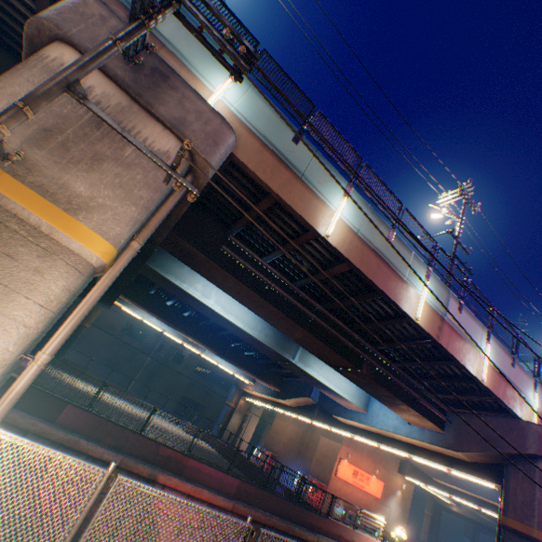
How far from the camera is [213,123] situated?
23.8 ft

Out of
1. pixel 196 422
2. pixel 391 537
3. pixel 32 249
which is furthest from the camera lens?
pixel 196 422

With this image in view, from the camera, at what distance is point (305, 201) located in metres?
9.50

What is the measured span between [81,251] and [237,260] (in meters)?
6.34

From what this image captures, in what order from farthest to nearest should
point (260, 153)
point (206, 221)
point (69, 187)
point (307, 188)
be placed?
point (206, 221)
point (307, 188)
point (260, 153)
point (69, 187)

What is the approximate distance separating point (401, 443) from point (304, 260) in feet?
51.1

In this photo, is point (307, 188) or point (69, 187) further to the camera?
point (307, 188)

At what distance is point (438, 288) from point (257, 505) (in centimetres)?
1417

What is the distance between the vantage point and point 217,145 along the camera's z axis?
23.8 ft

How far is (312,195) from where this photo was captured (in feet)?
31.8

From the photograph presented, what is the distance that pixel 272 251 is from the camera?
37.5 ft

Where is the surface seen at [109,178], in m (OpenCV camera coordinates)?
(-3.13, -1.79, 5.85)

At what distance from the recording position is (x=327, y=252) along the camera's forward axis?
424 inches

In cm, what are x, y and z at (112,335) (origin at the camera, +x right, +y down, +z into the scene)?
(-2232, 917, 4165)

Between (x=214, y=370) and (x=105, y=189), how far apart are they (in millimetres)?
46387

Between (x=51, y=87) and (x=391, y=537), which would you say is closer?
(x=51, y=87)

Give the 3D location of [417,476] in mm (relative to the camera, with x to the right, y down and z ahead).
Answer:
(14997, 21005, 29696)

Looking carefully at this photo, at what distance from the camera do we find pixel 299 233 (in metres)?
10.4

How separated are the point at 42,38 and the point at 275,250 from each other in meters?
7.99

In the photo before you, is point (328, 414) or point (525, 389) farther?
point (328, 414)

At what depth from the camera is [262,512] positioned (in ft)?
48.8

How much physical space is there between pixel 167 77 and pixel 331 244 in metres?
6.23

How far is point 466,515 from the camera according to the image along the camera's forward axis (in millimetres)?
48178
